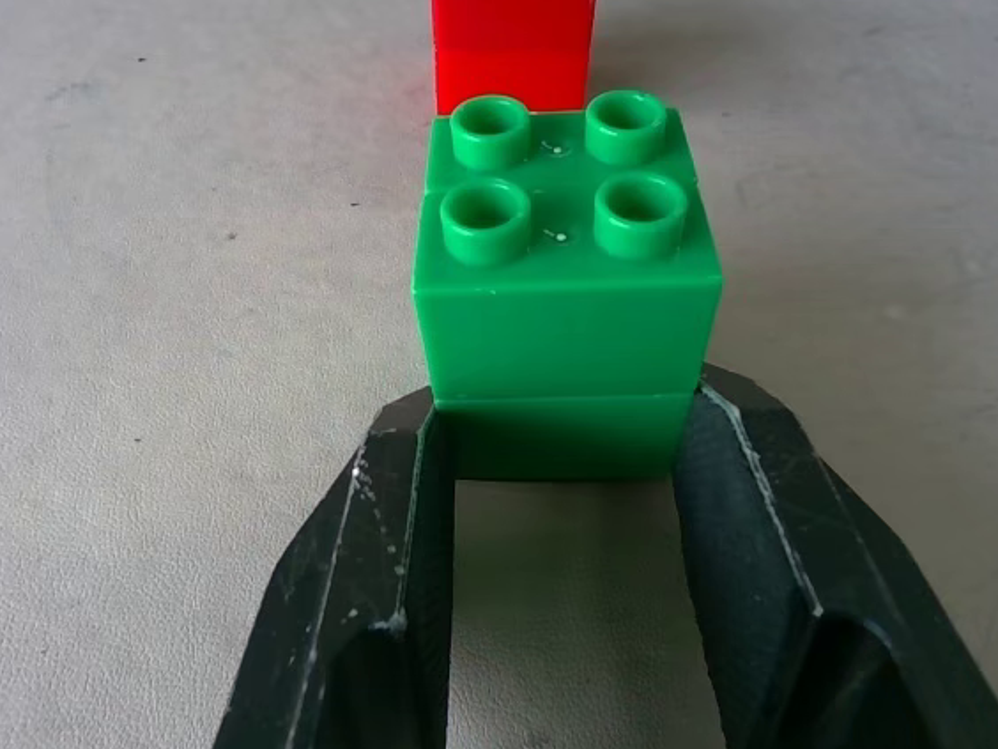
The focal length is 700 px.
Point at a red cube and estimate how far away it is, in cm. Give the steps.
Position in the image: (514, 25)
Edges: (432, 24), (591, 24)
Size in pixels = 591 - 432 = 159 px
Actual size ≈ 3.1 cm
Distance = focal length × actual size / size in pixels = 700 × 3.1 / 159 = 13.6 cm
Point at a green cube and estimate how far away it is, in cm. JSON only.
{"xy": [567, 298], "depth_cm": 7.6}
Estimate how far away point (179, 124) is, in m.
0.158
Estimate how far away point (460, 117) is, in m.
0.088
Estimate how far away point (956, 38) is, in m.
0.180
